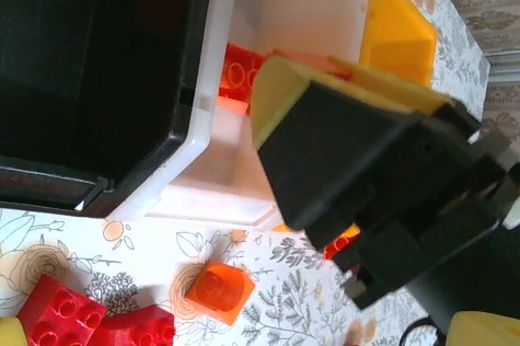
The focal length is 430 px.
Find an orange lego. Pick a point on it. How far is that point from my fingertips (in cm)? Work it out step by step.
Where the fingertips would meet: at (236, 334), depth ~ 9.4 cm
Orange lego: at (222, 287), depth ~ 28.0 cm
Forward = object depth - fingertip depth = 28.0 - 9.4 = 18.6 cm
Right of the fingertips ~ -0.5 cm
Down from the fingertips ~ 3.7 cm
Straight-line distance = sqrt(forward**2 + right**2 + down**2) = sqrt(18.6**2 + (-0.5)**2 + 3.7**2) = 19.0 cm
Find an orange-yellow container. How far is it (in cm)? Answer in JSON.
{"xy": [397, 45], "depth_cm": 35.3}
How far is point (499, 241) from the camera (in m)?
0.14
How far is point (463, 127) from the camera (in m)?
0.17
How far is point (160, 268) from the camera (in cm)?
26.4
